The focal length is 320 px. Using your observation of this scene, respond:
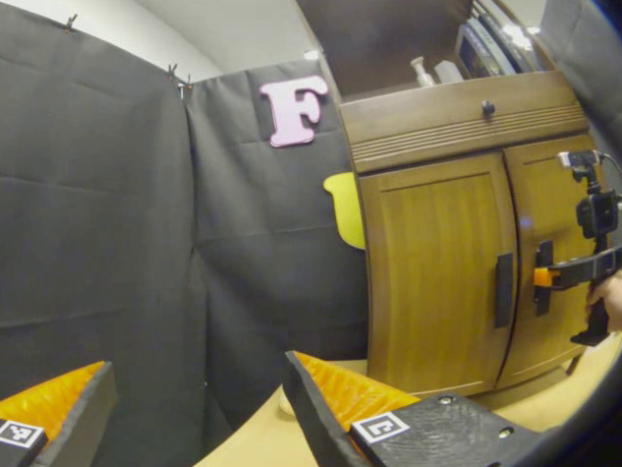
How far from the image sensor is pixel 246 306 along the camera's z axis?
1136mm

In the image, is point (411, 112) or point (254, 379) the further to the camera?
point (254, 379)

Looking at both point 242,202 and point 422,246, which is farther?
point 242,202

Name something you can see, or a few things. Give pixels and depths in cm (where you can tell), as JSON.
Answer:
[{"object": "table", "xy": [253, 466]}, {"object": "wooden shoe cabinet", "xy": [454, 117], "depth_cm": 54.1}]

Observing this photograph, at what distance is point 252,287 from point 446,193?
2.762 ft

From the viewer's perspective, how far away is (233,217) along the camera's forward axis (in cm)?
114.2

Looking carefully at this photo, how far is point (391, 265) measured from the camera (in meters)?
0.492

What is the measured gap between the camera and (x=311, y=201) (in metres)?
1.096

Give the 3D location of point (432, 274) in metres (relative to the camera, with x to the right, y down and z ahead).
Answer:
(0.196, 0.074, 0.468)

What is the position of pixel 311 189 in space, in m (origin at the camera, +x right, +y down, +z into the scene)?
(0.007, -0.172, 1.097)

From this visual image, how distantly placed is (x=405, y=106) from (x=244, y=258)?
81.4 cm

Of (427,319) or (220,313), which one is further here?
(220,313)

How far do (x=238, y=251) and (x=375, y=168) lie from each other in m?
0.717

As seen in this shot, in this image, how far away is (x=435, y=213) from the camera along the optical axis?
471mm

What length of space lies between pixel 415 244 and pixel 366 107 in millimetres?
317

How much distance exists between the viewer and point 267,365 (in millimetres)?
1119

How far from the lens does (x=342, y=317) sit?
3.496 feet

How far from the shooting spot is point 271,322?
1.119 metres
